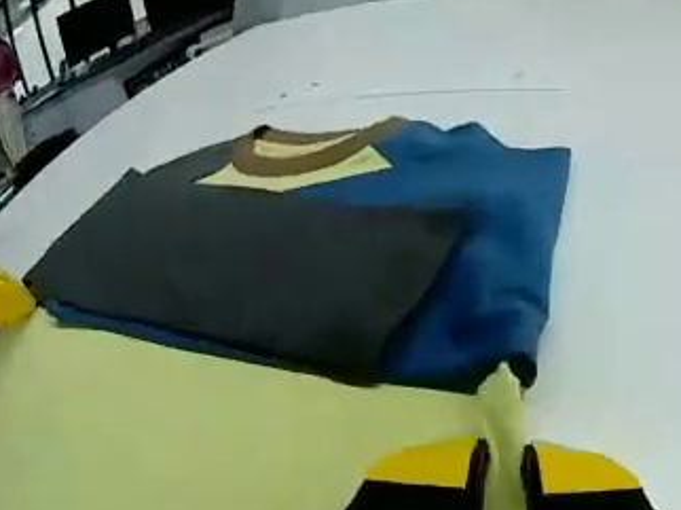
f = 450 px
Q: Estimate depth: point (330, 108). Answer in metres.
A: About 0.369 metres from the camera.
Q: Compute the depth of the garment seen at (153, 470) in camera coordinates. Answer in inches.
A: Around 5.8 inches.
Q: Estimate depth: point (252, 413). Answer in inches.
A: Point (252, 413) sits about 6.1 inches away.
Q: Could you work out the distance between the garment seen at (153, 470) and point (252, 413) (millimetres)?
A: Looks like 50 millimetres.
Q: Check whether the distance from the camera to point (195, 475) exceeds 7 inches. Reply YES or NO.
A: NO
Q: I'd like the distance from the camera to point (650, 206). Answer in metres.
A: 0.170 metres or so.
